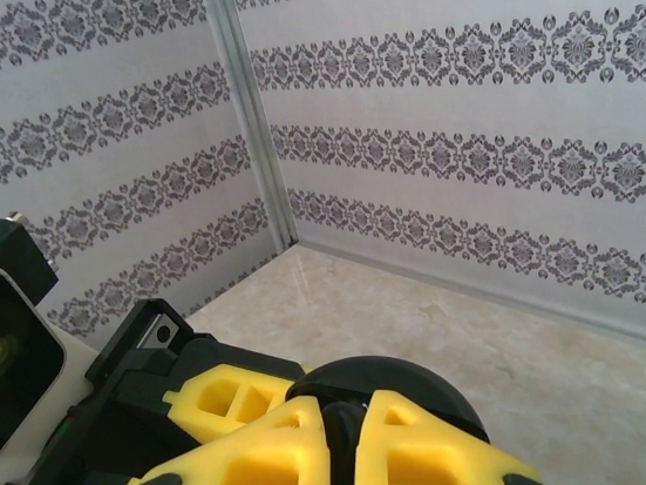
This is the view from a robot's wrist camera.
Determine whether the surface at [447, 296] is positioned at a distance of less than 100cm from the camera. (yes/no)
yes

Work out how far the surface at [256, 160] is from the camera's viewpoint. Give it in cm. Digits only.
92.7

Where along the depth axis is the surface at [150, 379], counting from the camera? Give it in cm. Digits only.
13.6

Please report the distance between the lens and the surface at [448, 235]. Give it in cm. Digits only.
71.9

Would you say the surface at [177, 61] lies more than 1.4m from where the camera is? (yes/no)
no

